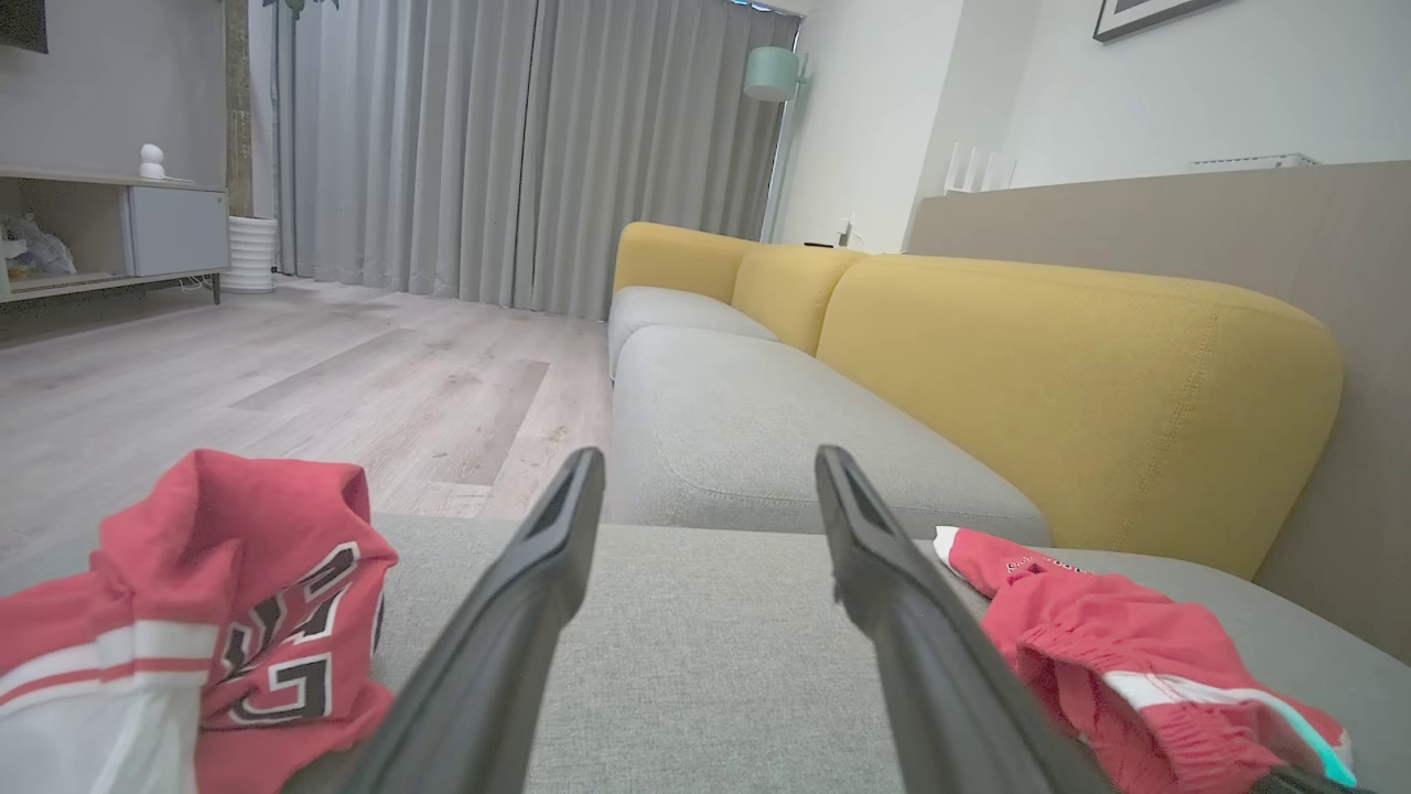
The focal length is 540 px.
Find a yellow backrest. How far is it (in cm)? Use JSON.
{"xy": [1139, 389], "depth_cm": 69.1}
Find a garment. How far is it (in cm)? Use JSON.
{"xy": [189, 654], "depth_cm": 14.8}
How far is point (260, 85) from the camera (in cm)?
281.1
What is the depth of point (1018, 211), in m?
1.38
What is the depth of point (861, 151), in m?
2.28
